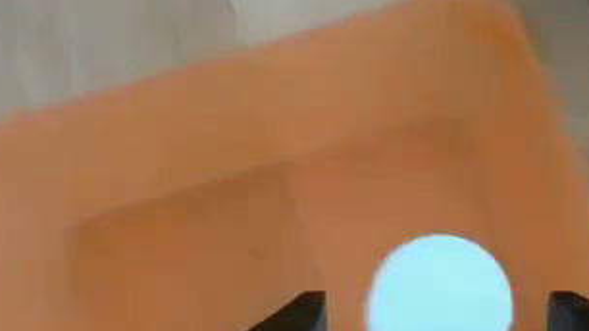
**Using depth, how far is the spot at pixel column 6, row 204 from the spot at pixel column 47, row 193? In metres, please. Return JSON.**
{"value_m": 0.017}

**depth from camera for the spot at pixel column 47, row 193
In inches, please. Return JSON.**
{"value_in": 10.3}

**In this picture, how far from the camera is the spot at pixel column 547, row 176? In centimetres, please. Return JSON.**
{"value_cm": 22.8}

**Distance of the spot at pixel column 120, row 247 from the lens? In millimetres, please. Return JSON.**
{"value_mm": 247}

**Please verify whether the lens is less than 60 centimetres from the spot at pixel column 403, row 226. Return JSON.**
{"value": true}

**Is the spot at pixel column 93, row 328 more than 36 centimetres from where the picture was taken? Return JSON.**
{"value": false}

